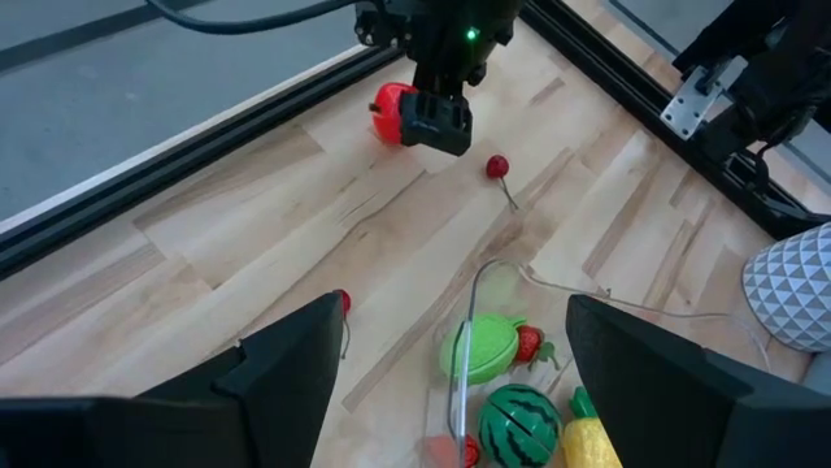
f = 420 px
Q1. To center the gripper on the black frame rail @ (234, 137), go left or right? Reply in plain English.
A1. The black frame rail @ (234, 137) lies to the gripper's left.

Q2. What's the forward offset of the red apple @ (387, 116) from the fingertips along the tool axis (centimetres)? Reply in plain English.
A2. The axial distance from the jaws to the red apple @ (387, 116) is 33.7 centimetres.

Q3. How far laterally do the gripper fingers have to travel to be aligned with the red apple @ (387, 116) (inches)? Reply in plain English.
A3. Lining my fingers up with the red apple @ (387, 116) takes a sideways move of 1.7 inches left.

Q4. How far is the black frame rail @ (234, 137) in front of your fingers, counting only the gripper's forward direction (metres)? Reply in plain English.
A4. The black frame rail @ (234, 137) lies ahead of the gripper tips, along the gripper axis, by 0.291 metres.

